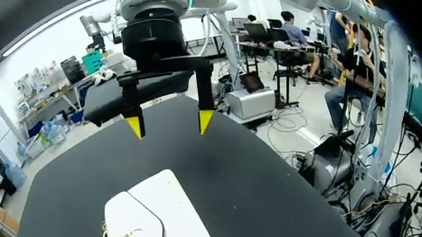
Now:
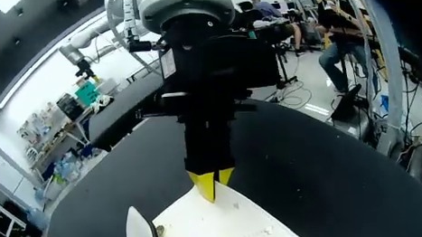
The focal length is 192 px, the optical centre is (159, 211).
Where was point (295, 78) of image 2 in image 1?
[296, 103]
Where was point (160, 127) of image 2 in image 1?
[148, 121]
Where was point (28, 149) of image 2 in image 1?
[21, 103]
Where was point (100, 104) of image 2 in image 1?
[102, 77]
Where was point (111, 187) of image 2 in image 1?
[93, 165]
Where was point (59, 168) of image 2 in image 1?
[46, 128]
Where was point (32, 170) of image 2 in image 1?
[20, 124]
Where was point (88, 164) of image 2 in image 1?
[75, 130]
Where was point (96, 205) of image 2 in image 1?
[77, 178]
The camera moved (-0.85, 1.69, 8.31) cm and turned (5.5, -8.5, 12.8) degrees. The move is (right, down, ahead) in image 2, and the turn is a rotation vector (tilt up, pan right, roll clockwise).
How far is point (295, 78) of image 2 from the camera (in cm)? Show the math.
Match in image 1: (296, 103)
Lens distortion: too large to triangulate
Depth by eye ≈ 139.1 cm
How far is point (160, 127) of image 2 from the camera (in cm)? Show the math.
Match in image 1: (148, 121)
Lens distortion: too large to triangulate
Depth by eye ≈ 53.1 cm
